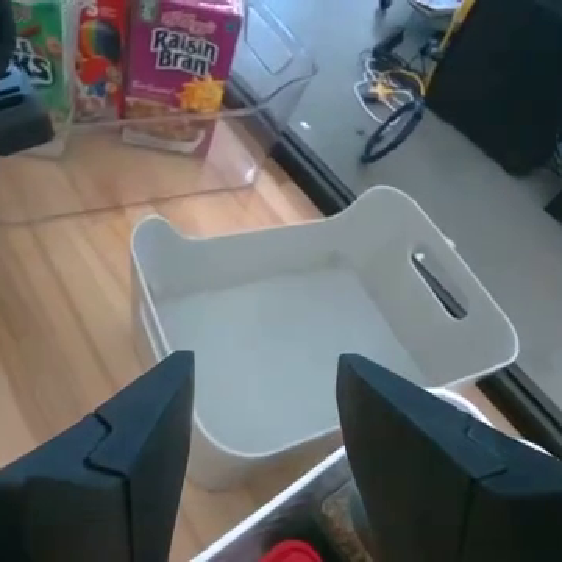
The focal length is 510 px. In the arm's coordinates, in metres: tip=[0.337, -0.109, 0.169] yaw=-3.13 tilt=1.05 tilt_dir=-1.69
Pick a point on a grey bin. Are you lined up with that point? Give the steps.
Grey bin: at (311, 344)
Spot straight below the gripper: (168, 547)
Gap right in the image ~ 0.088 m
Gap up in the image ~ 0.129 m
Image right, in the arm's axes = (cos(yaw), sin(yaw)) = (cos(-3.13), sin(-3.13)) = (-1.000, -0.012)
Image up, in the arm's axes = (-sin(yaw), cos(yaw)) = (0.012, -1.000)
Move = gap right * image right + gap up * image up = 0.088 * (-1.000, -0.012) + 0.129 * (0.012, -1.000) = (-0.086, -0.130) m
Target = tip + move = (0.337, -0.109) + (-0.086, -0.130) = (0.251, -0.239) m
Distance to move = sqrt((-0.086)**2 + (-0.130)**2) = 0.156 m
Lined up (within 0.02 m)? 0.156 >= 0.02, so no
